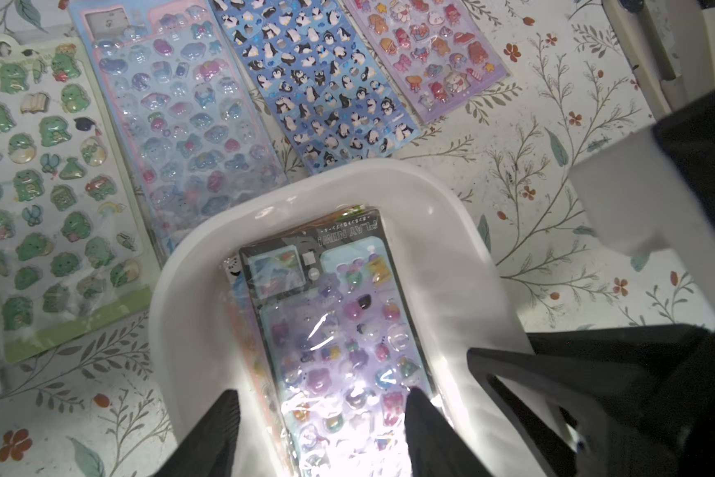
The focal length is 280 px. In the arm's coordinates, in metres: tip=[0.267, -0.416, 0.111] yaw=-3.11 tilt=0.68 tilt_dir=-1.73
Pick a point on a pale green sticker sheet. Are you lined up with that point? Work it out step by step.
Pale green sticker sheet: pixel (70, 264)
Where the gripper would land, going straight down: (305, 368)
Offset right in the picture: about -0.146 m
Offset up in the picture: about 0.056 m
Picture right, in the arm's axes = (cos(yaw), sin(yaw)) = (cos(-3.11), sin(-3.11)) = (-1.000, -0.032)
Picture up, in the arm's axes = (-sin(yaw), cos(yaw)) = (0.032, -1.000)
Move = offset right * picture right + offset up * picture up = -0.146 * (-1.000, -0.032) + 0.056 * (0.032, -1.000) = (0.148, -0.051) m
New position = tip + move = (0.267, -0.416) + (0.148, -0.051) = (0.415, -0.467) m
Length of the move = sqrt(0.148^2 + (-0.051)^2) = 0.157 m
Lined up (within 0.02 m)? 0.157 >= 0.02, so no
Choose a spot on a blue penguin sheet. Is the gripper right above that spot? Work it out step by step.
Blue penguin sheet: pixel (330, 96)
Where the gripper would land, going straight down: (305, 368)
Offset right in the picture: about 0.022 m
Offset up in the picture: about 0.180 m
Picture right, in the arm's axes = (cos(yaw), sin(yaw)) = (cos(-3.11), sin(-3.11)) = (-1.000, -0.032)
Picture up, in the arm's axes = (-sin(yaw), cos(yaw)) = (0.032, -1.000)
Move = offset right * picture right + offset up * picture up = 0.022 * (-1.000, -0.032) + 0.180 * (0.032, -1.000) = (-0.016, -0.181) m
New position = tip + move = (0.267, -0.416) + (-0.016, -0.181) = (0.251, -0.597) m
Length of the move = sqrt((-0.016)^2 + (-0.181)^2) = 0.182 m
Lined up (within 0.02 m)? 0.182 >= 0.02, so no
